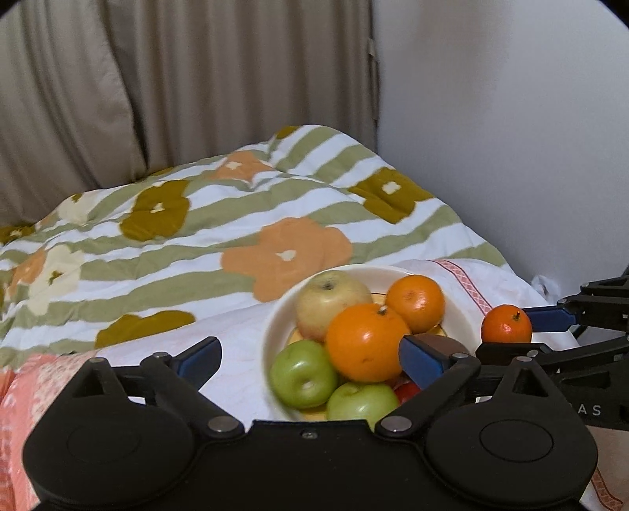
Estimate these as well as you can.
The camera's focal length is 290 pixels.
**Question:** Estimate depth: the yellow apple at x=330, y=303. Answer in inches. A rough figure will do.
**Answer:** 9 in

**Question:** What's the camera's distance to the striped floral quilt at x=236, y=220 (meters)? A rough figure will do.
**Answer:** 0.72 m

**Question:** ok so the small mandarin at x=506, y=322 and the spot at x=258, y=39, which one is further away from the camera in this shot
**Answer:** The spot at x=258, y=39

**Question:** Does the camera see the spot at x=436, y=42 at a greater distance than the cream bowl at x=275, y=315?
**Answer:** Yes

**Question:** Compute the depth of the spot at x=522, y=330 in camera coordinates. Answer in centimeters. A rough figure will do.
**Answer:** 15 cm

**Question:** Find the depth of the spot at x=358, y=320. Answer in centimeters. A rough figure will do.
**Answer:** 19 cm

